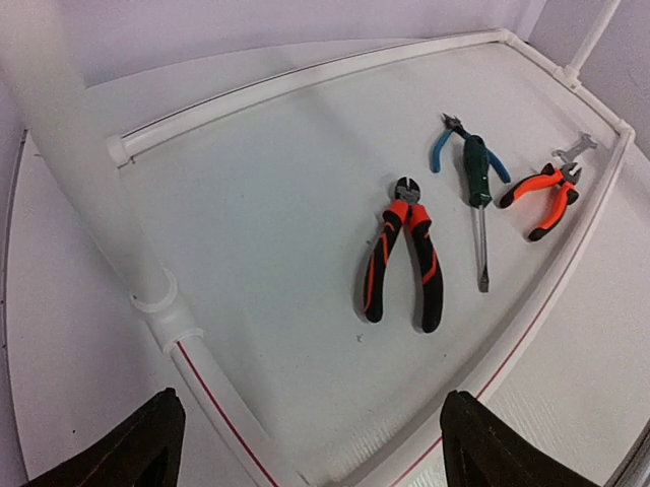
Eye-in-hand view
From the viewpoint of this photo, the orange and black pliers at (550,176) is 37 cm away.
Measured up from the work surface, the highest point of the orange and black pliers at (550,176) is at 2 cm.
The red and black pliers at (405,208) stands 2 cm high.
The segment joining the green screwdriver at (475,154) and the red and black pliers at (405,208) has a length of 13 cm.
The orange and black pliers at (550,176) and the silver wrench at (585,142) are 24 cm apart.
